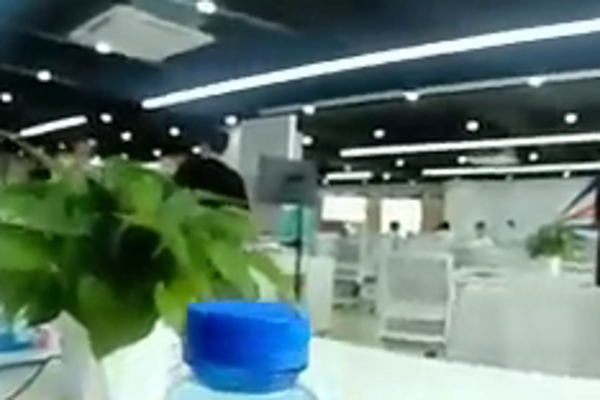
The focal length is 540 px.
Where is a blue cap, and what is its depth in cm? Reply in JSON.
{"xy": [244, 342], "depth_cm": 15.0}
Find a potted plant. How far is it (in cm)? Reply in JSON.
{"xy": [103, 252], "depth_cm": 54.7}
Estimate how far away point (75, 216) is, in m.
0.549
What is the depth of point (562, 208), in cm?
448.7
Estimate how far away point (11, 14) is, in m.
4.055
